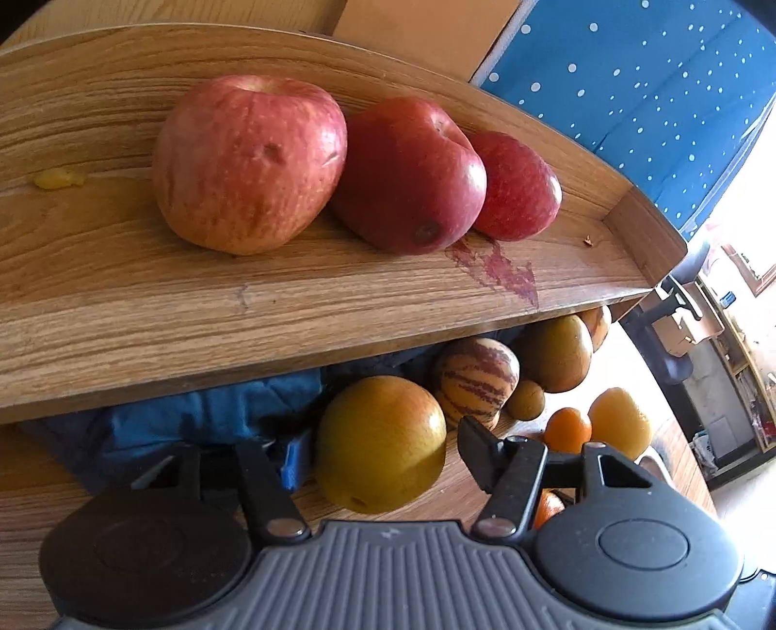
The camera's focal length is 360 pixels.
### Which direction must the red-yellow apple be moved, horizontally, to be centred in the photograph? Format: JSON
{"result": "right"}

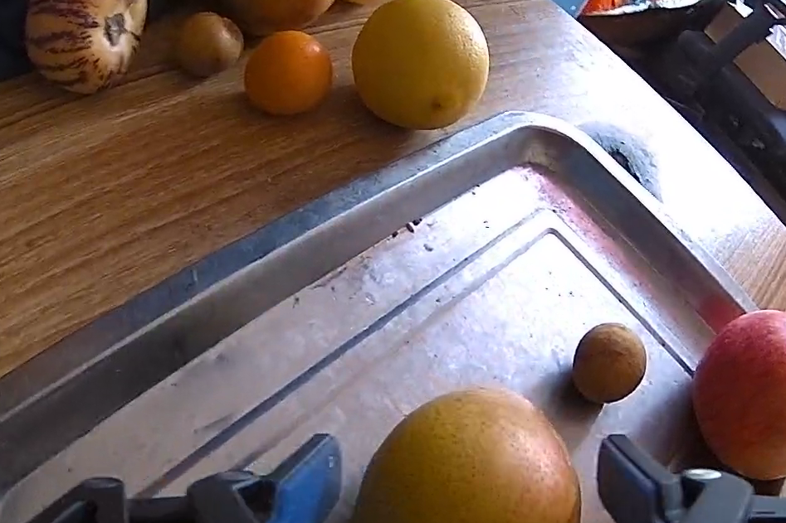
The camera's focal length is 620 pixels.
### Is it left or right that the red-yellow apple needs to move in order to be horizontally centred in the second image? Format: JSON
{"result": "left"}

